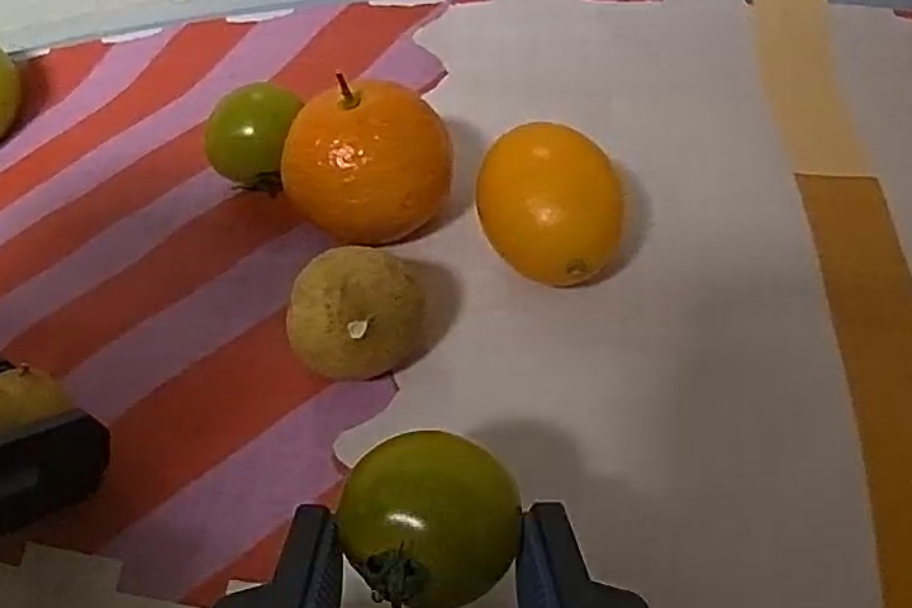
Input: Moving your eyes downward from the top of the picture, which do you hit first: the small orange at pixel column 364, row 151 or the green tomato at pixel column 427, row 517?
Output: The small orange.
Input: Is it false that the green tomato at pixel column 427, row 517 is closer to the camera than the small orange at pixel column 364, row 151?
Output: No.
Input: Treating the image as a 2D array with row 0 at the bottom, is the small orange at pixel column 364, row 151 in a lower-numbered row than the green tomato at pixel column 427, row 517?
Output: No.
